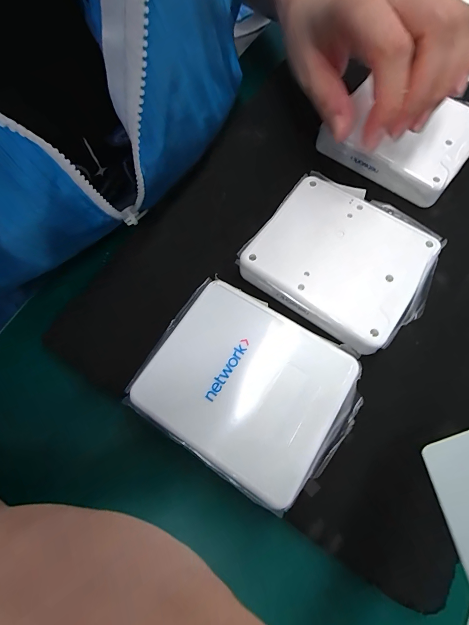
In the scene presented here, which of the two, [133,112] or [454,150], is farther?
[454,150]

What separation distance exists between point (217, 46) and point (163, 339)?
18.9cm

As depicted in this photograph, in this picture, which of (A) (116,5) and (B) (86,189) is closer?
(A) (116,5)

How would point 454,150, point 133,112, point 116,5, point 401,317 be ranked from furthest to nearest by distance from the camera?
point 454,150
point 401,317
point 133,112
point 116,5

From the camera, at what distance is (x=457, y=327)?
18.9 centimetres

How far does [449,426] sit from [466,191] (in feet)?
0.530

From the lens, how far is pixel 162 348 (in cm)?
16.7

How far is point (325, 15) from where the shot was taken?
176 mm

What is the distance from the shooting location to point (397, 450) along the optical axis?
17.4 centimetres

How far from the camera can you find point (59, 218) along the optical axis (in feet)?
0.527

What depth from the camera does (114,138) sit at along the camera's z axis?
0.182 metres

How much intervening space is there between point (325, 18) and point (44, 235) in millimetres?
199

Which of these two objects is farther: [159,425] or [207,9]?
[207,9]

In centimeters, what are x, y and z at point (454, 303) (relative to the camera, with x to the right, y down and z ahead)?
(13.7, -0.6, 19.4)

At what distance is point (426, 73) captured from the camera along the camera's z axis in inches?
6.19

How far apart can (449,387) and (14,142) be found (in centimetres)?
24.6

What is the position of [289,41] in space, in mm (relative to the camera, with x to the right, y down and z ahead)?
(36, -178, 203)

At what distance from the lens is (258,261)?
0.186m

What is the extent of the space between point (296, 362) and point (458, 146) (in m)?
0.191

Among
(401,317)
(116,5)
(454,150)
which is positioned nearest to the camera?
(116,5)

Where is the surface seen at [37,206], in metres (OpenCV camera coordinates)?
(-0.094, -0.051, 0.148)

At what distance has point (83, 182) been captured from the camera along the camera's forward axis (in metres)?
0.149

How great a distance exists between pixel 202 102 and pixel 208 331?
14.7 centimetres
